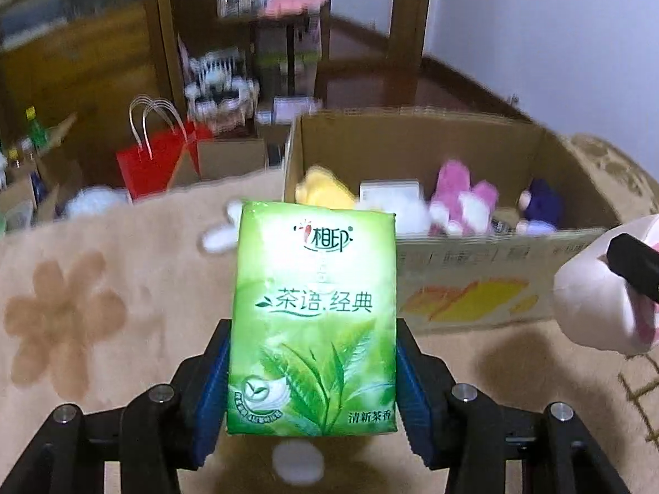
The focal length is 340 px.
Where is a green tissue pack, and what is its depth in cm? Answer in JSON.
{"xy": [315, 316], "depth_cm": 9.8}
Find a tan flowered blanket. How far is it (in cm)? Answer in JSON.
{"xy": [56, 321], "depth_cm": 24.6}
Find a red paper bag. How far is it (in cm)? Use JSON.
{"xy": [162, 160], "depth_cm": 71.2}
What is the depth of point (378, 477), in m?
0.177
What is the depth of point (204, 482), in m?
0.173
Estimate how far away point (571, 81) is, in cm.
106.1
